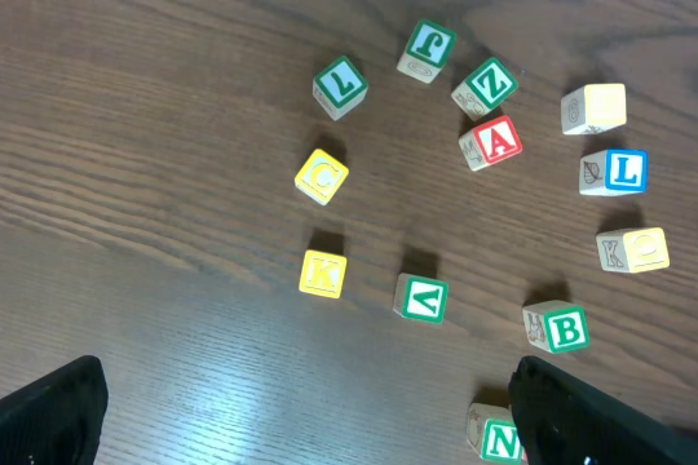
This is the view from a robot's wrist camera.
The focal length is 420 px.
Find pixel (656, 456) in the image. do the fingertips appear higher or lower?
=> higher
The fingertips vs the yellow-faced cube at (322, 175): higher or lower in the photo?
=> lower
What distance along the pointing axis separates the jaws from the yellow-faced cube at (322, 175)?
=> 22.1cm
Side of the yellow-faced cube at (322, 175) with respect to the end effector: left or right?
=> right
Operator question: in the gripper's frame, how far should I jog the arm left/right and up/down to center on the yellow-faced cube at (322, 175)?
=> right 1.3cm / down 2.4cm
